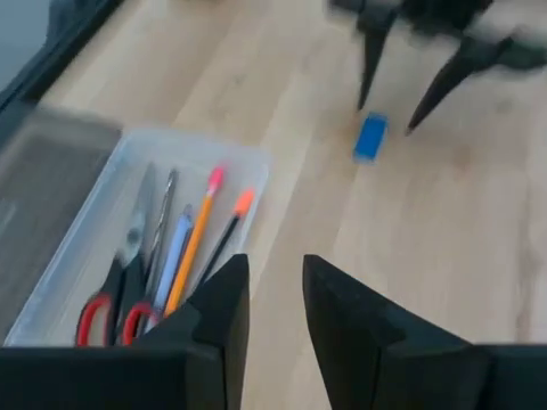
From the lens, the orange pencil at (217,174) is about 32.6 cm away.
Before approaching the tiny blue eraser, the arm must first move 11.4 cm right and 0.9 cm up.
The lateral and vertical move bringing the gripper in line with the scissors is 10.9 cm left and 10.6 cm down.
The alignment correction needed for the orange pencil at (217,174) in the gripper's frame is 3.5 cm left and 2.8 cm down.
